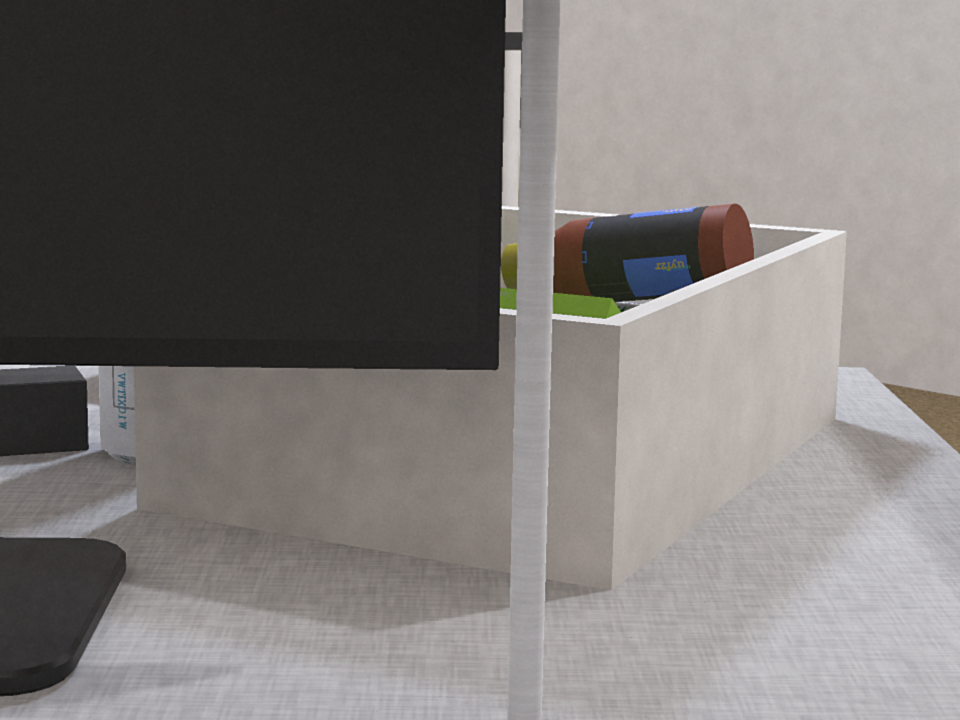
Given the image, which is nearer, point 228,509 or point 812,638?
point 812,638

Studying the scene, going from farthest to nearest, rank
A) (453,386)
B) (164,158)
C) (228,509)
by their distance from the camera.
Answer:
(228,509) → (453,386) → (164,158)

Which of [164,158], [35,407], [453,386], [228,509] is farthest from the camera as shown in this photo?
[35,407]

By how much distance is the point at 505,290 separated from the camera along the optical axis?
3.046 ft

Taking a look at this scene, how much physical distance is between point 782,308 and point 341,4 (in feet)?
1.280

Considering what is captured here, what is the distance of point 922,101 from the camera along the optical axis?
4.159 meters

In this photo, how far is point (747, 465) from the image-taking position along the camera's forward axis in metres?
0.959

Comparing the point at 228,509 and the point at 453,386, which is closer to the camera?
the point at 453,386

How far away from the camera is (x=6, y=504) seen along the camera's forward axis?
90.4 centimetres

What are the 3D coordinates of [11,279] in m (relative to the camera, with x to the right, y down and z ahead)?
(-0.187, -0.032, 0.705)

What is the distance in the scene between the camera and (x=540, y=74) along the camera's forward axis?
0.524 meters

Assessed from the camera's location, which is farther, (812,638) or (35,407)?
(35,407)

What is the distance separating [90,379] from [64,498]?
29.4 cm

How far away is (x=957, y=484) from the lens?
975 millimetres

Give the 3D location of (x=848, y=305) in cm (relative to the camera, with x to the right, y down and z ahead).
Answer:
(91.1, -13.5, 437.0)

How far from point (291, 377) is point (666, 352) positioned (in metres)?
0.179

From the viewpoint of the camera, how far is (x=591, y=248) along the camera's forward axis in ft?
3.415

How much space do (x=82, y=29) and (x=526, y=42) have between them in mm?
237

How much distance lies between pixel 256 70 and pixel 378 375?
7.20 inches

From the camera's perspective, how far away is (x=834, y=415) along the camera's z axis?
112.1cm

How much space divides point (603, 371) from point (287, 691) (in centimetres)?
20.4

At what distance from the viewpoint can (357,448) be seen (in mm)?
835

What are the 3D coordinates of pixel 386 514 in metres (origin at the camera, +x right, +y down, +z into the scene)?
(-0.044, 0.073, 0.835)
